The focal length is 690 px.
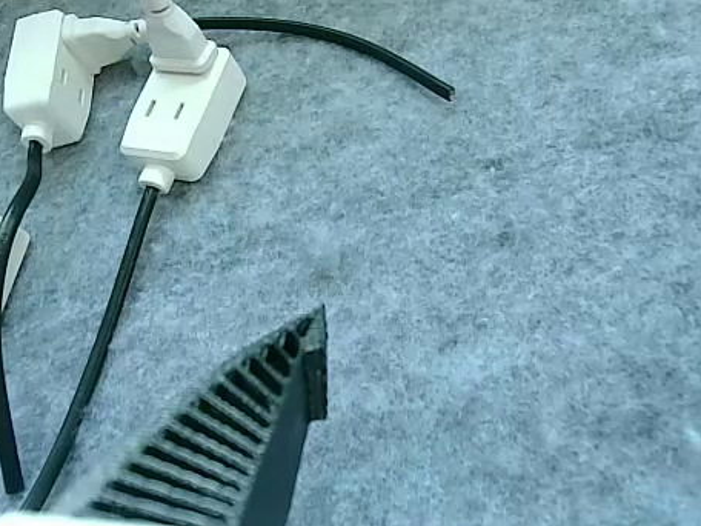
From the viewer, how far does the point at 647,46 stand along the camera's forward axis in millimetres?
228

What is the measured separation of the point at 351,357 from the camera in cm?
20.5

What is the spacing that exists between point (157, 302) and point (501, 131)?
0.413ft

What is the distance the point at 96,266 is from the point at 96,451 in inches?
2.46

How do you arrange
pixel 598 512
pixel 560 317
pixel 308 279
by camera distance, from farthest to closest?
pixel 308 279
pixel 560 317
pixel 598 512

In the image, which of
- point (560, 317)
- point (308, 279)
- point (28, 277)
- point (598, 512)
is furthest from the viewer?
point (28, 277)

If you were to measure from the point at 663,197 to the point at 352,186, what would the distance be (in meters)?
0.095

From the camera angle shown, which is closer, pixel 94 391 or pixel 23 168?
pixel 94 391

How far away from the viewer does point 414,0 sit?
25.9 centimetres

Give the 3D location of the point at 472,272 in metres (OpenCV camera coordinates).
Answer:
(0.037, 0.003, 0.207)

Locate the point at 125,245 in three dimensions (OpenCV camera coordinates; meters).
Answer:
(-0.078, -0.006, 0.240)

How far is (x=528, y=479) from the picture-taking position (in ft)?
0.592

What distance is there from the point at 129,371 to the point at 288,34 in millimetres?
138

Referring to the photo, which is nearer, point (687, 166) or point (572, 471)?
point (572, 471)

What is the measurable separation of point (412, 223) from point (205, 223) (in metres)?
0.072

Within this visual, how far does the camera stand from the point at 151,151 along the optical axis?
23.6 cm

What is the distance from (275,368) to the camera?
0.114 metres

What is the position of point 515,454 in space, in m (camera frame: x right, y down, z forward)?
(0.043, 0.050, 0.184)

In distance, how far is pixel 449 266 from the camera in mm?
210

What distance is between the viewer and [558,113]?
0.224m

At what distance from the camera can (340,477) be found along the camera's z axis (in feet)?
0.629

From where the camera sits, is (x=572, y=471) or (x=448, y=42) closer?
(x=572, y=471)

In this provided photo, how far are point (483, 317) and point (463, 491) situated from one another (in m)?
0.048
